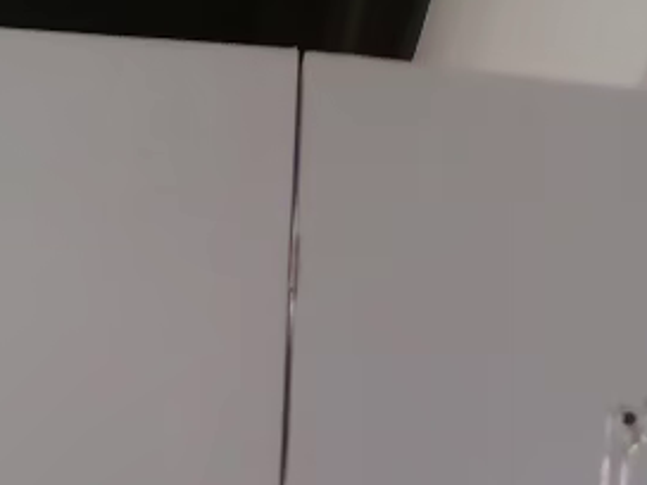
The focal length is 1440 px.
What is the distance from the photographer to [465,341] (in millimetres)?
891

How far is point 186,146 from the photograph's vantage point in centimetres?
93.3

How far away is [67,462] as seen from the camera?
840 mm

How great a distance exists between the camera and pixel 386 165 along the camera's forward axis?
0.94m

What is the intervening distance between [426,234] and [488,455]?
0.15m

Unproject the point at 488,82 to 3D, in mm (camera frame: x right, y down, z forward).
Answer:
(113, -110, 975)

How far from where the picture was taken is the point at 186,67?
3.145ft

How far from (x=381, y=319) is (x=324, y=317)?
35 mm

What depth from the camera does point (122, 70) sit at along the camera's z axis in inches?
37.57

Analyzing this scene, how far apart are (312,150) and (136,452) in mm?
226

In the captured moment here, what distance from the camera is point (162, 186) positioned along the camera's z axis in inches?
36.19

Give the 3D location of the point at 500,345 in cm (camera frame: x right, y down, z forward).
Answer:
(11.0, 6.4, 89.2)

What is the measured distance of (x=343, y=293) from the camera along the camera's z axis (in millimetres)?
898

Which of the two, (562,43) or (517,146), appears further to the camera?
(562,43)

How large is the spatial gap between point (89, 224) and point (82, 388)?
10.6 centimetres

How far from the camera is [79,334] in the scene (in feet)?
2.87

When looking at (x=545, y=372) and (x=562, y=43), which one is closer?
(x=545, y=372)

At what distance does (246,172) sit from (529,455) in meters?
0.25

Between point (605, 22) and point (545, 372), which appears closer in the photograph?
point (545, 372)

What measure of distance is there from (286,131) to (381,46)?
191.3 centimetres

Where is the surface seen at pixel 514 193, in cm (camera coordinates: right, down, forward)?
(12.6, -3.2, 94.0)
